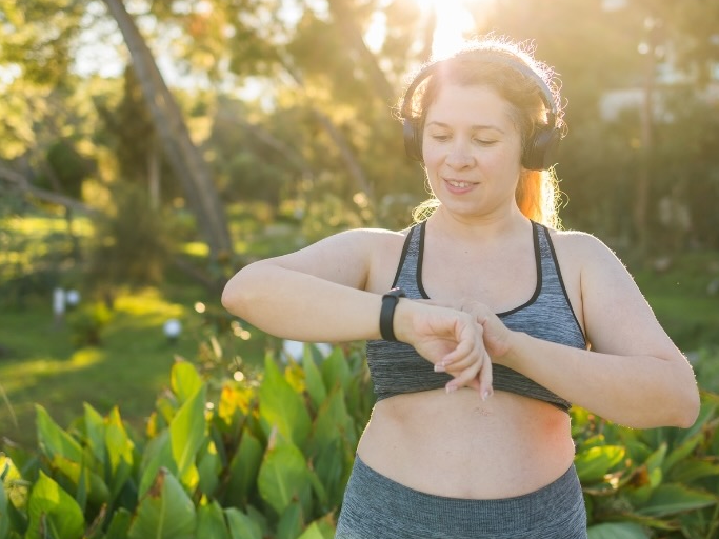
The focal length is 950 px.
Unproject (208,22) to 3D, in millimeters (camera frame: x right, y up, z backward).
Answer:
(-2532, 4158, -16160)

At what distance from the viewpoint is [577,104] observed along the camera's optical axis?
1011 inches

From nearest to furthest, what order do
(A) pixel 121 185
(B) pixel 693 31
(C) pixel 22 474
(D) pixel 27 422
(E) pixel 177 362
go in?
(C) pixel 22 474
(E) pixel 177 362
(D) pixel 27 422
(B) pixel 693 31
(A) pixel 121 185

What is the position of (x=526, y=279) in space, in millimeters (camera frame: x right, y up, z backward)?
(360, -22, -2043)

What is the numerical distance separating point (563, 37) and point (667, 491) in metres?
22.0

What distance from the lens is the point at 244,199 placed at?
4799cm

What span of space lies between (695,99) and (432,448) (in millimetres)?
22809

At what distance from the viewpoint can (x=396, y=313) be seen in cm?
172

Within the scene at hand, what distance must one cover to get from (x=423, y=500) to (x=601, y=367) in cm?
46

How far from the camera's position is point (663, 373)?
5.89ft

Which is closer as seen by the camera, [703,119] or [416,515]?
[416,515]

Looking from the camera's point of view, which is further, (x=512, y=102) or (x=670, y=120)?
(x=670, y=120)

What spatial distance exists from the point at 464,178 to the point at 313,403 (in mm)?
2100

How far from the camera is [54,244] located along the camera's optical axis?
912 inches

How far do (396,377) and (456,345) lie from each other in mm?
348

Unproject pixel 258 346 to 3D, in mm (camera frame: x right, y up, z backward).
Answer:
(-1512, -1160, -14321)

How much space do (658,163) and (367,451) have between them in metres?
22.0

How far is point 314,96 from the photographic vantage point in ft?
63.9

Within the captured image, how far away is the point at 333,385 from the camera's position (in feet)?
13.3

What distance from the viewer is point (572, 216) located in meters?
23.7

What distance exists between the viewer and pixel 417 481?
6.38 ft

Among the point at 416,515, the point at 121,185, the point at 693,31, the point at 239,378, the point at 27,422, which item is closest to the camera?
the point at 416,515

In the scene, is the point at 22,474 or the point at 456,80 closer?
the point at 456,80
